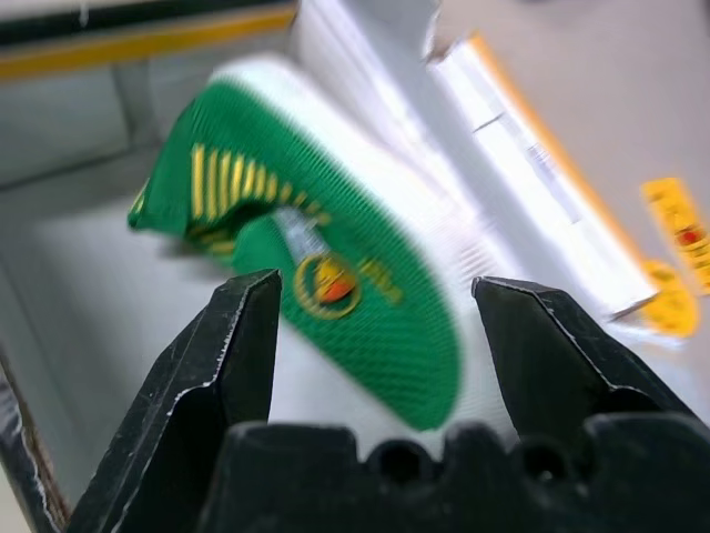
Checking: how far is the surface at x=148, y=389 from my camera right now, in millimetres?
62
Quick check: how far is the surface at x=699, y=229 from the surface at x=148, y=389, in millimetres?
338
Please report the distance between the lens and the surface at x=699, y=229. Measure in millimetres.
279
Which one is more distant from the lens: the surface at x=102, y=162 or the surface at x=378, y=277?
surface at x=102, y=162
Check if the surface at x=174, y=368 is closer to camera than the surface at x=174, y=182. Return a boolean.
True
